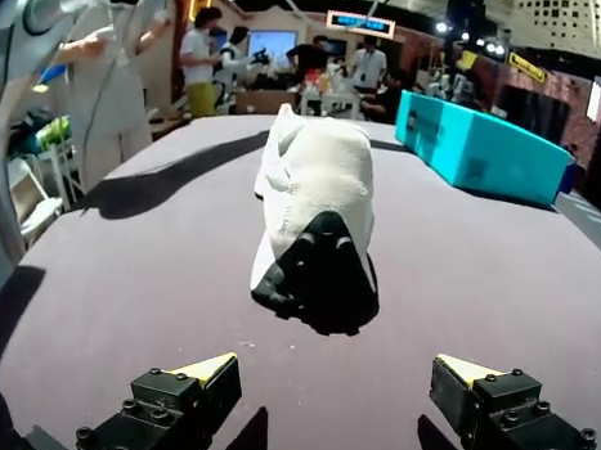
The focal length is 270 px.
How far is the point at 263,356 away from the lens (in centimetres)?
15.0

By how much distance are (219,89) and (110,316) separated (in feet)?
10.772

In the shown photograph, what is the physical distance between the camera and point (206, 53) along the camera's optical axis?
220.2 cm

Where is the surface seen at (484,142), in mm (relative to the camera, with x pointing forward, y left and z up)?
(370, -303, 154)

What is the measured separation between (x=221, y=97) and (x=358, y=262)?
3.353 m

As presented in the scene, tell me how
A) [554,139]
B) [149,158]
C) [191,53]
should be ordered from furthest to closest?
[554,139] → [191,53] → [149,158]

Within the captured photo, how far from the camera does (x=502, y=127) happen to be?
352mm

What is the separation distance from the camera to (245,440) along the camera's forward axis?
0.342ft

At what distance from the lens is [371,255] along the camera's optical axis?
0.793 feet

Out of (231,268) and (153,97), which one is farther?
(153,97)

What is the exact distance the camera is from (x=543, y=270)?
0.751 ft

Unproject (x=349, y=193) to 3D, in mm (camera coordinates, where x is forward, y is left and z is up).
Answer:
(141, -25, 17)

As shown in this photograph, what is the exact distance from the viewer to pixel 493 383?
0.056m

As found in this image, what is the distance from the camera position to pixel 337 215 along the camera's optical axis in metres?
0.141

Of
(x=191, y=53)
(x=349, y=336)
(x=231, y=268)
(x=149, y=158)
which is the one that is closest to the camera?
(x=349, y=336)

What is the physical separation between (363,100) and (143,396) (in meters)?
3.117

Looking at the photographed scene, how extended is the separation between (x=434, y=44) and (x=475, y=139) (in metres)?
5.569

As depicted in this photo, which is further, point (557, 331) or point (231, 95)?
point (231, 95)

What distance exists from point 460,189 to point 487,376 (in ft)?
1.410

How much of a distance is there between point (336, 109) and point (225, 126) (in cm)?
218.5

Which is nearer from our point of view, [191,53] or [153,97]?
[191,53]

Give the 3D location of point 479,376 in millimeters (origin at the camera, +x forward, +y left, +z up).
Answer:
(65, -59, -49)

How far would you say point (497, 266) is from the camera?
233 mm
